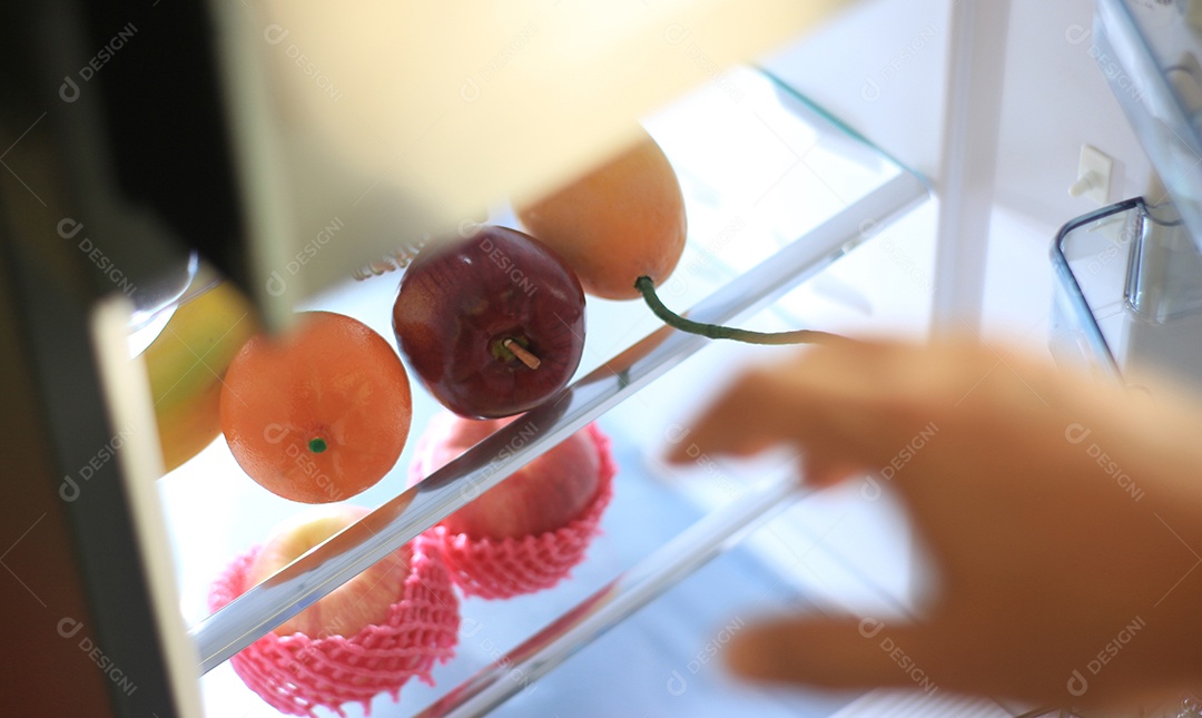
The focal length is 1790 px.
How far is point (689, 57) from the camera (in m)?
0.548
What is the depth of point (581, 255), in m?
0.732
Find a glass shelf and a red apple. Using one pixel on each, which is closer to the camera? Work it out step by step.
Glass shelf: at (725, 273), depth ≈ 86.1 cm
Red apple: at (491, 323), depth ≈ 68.8 cm
Comparison: 68.8 < 86.1
Answer: red apple
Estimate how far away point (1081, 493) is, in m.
0.562
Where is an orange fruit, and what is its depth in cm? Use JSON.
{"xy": [317, 407], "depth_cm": 65.1}
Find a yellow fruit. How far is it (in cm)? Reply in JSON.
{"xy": [196, 369], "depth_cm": 64.8}
